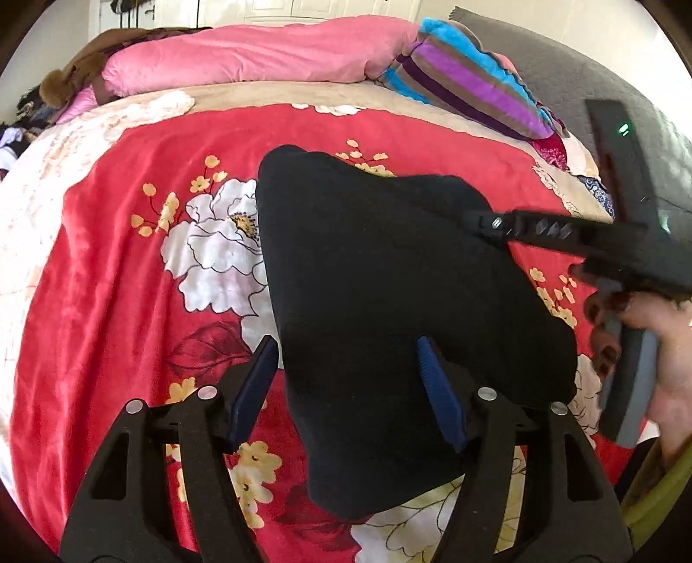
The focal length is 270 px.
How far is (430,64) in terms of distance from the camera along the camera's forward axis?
1.627 feet

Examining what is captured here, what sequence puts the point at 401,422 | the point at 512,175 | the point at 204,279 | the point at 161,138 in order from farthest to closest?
the point at 512,175 → the point at 161,138 → the point at 204,279 → the point at 401,422

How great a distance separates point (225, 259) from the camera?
0.191 metres

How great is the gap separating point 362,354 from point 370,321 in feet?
0.051

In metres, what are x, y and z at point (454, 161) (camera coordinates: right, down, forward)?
(0.166, -0.174, 0.355)

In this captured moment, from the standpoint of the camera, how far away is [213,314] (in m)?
0.163

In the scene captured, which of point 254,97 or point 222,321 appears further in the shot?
point 254,97

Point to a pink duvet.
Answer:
(259, 52)

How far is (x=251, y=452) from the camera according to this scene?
0.116 metres

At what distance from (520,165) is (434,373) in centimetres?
54.7

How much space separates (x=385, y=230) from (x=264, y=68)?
628mm

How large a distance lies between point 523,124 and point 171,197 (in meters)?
0.879

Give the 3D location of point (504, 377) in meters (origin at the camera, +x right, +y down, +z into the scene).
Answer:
(0.085, 0.054, 0.116)

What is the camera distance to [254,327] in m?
0.164

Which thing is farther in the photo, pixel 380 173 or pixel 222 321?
pixel 380 173

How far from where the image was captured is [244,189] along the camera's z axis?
0.238 metres

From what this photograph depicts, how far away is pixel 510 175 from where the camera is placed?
38.7 cm

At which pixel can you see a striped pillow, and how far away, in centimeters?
(467,82), 49.8 centimeters

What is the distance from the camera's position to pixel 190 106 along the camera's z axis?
38.3 cm

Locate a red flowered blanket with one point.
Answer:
(108, 312)
